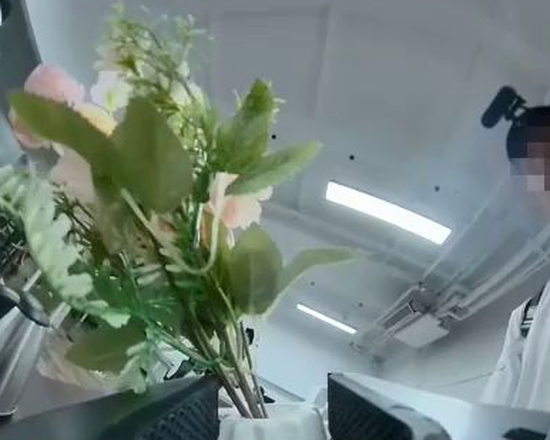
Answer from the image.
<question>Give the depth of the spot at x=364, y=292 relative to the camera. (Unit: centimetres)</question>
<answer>342.1 centimetres</answer>
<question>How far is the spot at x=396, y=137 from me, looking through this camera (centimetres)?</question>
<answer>210.0 centimetres</answer>
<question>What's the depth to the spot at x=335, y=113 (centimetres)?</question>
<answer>228.5 centimetres</answer>
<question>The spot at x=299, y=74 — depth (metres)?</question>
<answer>2.215 metres</answer>
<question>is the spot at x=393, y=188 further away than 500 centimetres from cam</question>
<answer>no</answer>
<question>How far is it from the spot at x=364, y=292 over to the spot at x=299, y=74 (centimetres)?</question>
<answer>329.3 centimetres</answer>
